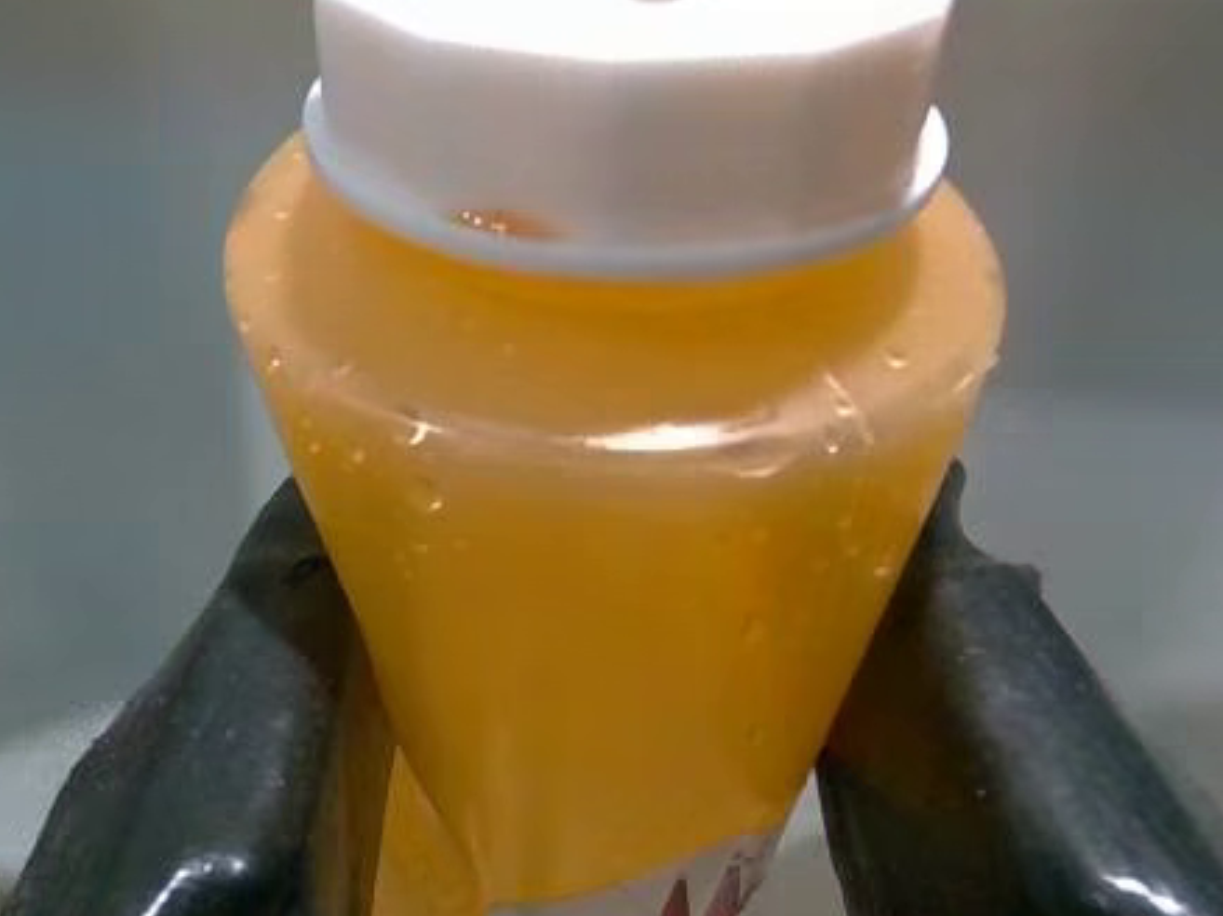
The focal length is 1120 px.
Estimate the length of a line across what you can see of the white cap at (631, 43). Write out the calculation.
True size ~ 3.4 cm
Endpoints: (319, 43), (939, 43)
Size in pixels = 939 - 319 = 620 px
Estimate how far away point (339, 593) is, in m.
0.070
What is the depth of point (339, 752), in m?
0.064
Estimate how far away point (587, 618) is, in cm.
6.0
